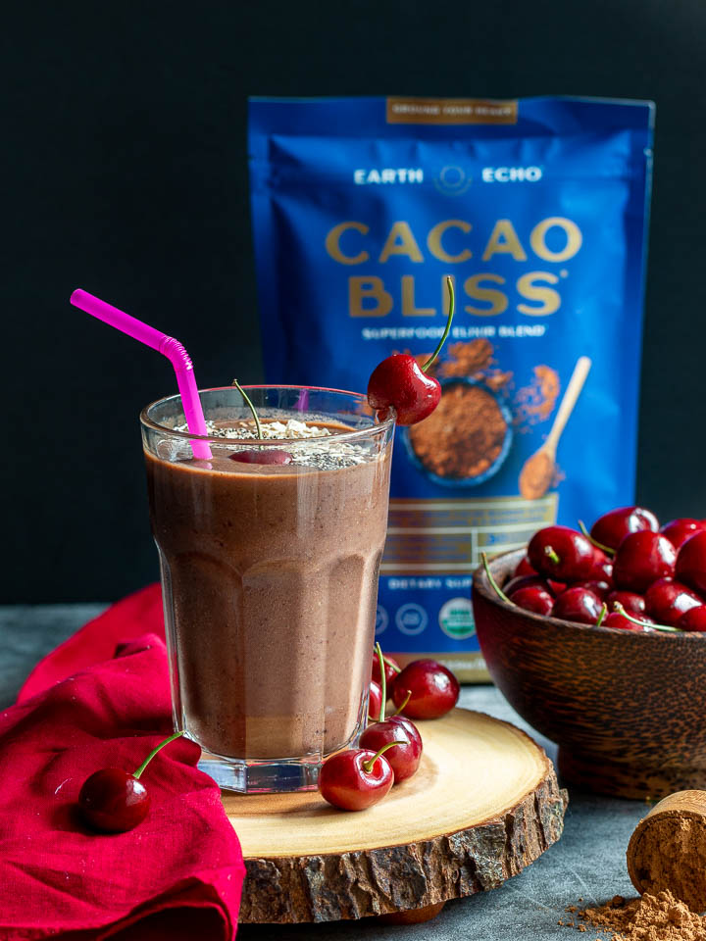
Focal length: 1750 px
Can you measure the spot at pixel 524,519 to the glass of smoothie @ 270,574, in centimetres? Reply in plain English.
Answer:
Around 21.6 cm, point to point.
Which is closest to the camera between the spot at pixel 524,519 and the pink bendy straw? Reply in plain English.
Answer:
I'd say the pink bendy straw.
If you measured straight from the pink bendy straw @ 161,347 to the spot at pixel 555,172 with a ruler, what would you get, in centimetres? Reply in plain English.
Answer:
Approximately 24.0 cm.
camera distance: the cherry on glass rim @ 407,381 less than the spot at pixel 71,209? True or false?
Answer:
true
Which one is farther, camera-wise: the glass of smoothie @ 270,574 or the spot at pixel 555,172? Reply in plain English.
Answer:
The spot at pixel 555,172 is farther.
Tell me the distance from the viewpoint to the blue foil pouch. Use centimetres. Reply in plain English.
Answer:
Looks like 73.8 cm.
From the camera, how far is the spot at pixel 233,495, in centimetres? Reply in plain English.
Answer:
About 54.8 cm.
